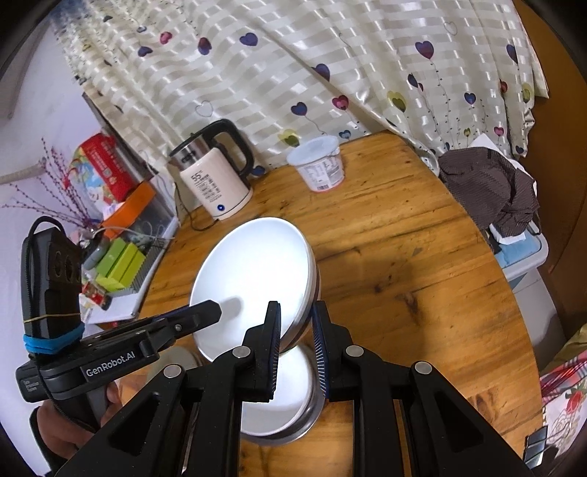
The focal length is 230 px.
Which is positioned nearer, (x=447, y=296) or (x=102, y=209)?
(x=447, y=296)

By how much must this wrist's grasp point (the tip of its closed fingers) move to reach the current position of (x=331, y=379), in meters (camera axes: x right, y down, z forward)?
(0.012, 0.009, -0.061)

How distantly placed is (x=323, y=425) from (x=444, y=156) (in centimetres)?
77.0

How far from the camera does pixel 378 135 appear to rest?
55.6cm

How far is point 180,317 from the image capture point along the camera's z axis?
14.0 cm

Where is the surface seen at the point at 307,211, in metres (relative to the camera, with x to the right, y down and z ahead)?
(0.030, -0.077, 0.452)

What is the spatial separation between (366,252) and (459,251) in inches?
5.42

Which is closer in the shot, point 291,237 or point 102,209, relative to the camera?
point 291,237

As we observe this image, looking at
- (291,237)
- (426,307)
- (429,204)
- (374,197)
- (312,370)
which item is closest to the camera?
(291,237)

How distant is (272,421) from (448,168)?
771 millimetres

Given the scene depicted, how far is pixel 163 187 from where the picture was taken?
803mm

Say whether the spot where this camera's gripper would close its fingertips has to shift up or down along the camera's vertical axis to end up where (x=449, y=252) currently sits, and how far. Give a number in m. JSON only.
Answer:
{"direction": "up", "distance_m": 0.032}

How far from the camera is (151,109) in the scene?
1.665 feet

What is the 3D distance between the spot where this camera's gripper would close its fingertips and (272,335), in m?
0.040

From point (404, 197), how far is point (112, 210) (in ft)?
3.031

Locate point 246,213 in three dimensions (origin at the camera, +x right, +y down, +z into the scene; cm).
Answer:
(-11.9, -9.1, 56.8)

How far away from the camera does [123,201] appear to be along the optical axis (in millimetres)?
661

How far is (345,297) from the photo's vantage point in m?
0.287

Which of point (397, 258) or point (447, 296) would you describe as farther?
point (397, 258)

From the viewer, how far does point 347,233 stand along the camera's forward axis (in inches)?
14.24

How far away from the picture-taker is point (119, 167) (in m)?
0.651

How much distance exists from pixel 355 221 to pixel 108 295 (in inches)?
38.08

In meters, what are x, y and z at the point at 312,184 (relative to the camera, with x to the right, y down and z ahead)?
(0.042, -0.138, 0.464)

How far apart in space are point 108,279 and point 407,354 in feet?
2.785

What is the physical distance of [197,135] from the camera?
0.478 metres

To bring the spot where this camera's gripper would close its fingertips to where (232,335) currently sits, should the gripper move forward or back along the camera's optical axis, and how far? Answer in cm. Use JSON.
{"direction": "forward", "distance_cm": 3.6}

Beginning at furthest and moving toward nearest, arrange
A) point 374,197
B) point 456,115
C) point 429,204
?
1. point 456,115
2. point 374,197
3. point 429,204
